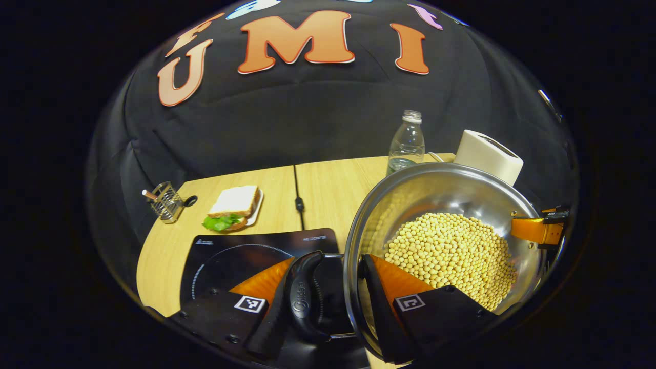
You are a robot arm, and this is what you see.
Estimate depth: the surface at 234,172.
About 552 mm
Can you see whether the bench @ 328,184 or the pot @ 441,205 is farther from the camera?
The bench
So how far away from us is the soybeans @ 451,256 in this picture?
About 143 mm
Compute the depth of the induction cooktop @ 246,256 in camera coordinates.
About 207 mm
